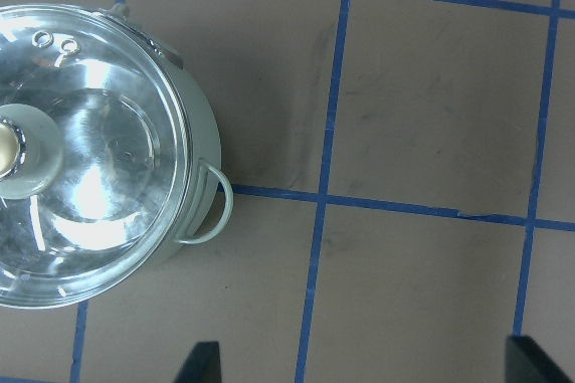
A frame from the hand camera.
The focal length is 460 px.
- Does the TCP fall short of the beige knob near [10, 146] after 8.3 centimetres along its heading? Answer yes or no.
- yes
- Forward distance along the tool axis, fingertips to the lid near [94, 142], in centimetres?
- 29.3 centimetres
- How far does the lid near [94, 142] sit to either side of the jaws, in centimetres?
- left 23.3 centimetres
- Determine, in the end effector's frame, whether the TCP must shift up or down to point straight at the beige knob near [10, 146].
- up
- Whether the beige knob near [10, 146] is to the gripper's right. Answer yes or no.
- no
